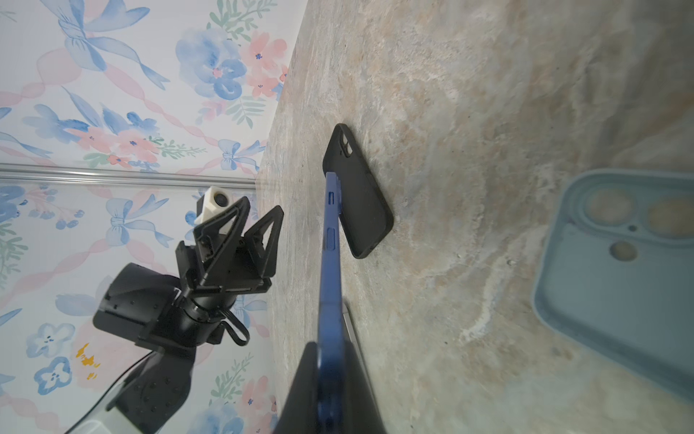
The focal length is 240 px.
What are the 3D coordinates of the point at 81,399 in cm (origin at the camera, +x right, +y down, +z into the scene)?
(-54.1, 37.3, 53.1)

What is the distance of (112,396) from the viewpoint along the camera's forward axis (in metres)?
0.264

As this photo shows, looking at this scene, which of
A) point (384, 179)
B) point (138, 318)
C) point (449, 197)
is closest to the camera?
point (449, 197)

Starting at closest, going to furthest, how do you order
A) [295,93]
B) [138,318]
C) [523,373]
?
[523,373], [138,318], [295,93]

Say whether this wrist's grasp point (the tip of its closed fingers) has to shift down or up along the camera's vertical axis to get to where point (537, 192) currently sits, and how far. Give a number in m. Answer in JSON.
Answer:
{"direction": "up", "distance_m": 0.063}

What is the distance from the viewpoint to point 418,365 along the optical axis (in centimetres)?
20.8

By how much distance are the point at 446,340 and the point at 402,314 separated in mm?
46

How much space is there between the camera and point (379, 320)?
254 mm

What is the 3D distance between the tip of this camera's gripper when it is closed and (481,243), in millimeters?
126

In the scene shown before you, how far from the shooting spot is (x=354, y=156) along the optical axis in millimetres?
288

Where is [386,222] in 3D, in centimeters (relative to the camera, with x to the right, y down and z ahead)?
(5.5, 0.5, 23.3)

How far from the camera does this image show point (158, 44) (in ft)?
1.551

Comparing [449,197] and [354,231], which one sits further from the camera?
[354,231]

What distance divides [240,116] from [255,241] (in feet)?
1.542

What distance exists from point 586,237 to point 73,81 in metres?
0.809

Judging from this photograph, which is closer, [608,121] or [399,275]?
[608,121]

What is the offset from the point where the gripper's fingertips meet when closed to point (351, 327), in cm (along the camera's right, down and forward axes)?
(2.8, 7.3, 19.8)

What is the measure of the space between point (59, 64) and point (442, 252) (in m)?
0.742

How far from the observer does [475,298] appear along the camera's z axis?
0.537 ft

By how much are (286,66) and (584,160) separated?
0.567 meters

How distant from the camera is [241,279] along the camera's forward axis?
0.269m

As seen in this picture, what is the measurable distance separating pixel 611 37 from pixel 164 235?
0.892 meters

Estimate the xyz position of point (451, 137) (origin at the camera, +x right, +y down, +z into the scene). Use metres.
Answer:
(0.090, -0.055, 0.179)

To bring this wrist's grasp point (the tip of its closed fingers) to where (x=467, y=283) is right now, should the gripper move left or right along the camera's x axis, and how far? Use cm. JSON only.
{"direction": "right", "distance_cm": 9.7}

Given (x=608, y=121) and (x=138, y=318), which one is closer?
(x=608, y=121)

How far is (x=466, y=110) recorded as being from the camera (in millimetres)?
169

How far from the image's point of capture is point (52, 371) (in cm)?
53.0
